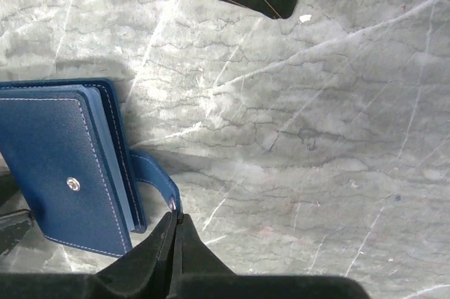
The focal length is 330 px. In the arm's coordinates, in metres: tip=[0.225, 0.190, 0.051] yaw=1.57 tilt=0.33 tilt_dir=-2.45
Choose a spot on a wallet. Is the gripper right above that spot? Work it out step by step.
Wallet: pixel (52, 118)
Where the gripper would land: (196, 167)
Gap right in the picture ~ -0.064 m
Gap up in the picture ~ 0.036 m
Picture right, in the arm's axes = (cos(yaw), sin(yaw)) = (cos(1.57), sin(1.57)) = (0.001, 1.000)
Picture up, in the arm's axes = (-sin(yaw), cos(yaw)) = (-1.000, 0.001)
Move = gap right * picture right + gap up * picture up = -0.064 * (0.001, 1.000) + 0.036 * (-1.000, 0.001) = (-0.036, -0.064) m
Goal = tip + move = (0.225, 0.190) + (-0.036, -0.064) = (0.189, 0.126) m
Distance to move = sqrt((-0.036)**2 + (-0.064)**2) = 0.073 m
Lined up (within 0.02 m)? 0.073 >= 0.02, so no
